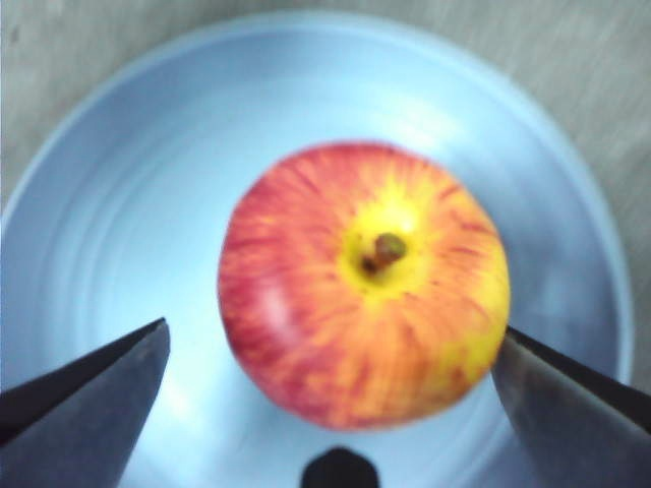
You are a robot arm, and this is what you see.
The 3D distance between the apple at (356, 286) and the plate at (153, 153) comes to 12.3 centimeters.
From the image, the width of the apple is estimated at 6.4 centimeters.
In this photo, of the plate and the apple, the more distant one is the plate.
